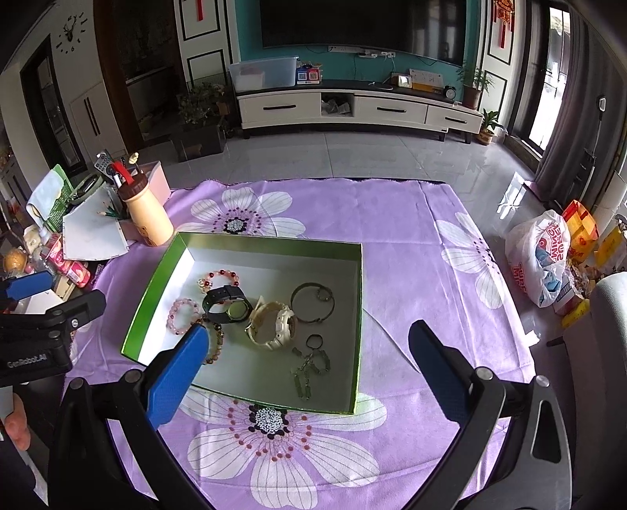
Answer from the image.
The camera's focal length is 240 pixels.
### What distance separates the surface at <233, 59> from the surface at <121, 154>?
It's about 1.60 m.

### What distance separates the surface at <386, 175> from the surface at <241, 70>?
It's about 1.23 m.

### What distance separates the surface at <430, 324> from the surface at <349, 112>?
It's about 1.77 m.

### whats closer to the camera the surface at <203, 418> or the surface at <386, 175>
That would be the surface at <203, 418>.

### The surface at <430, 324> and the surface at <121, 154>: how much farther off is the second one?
I'd say 1.56 m.

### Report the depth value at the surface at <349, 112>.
1.60 m.

